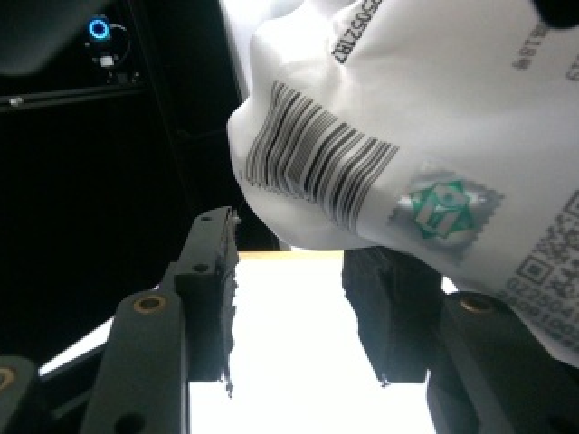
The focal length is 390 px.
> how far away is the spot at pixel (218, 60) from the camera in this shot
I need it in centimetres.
125.8cm.
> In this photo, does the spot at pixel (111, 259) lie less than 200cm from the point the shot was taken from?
Yes.
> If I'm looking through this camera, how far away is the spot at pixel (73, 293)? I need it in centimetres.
107.7cm.
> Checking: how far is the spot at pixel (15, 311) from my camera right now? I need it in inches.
37.4in.
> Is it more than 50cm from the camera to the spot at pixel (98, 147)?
Yes.
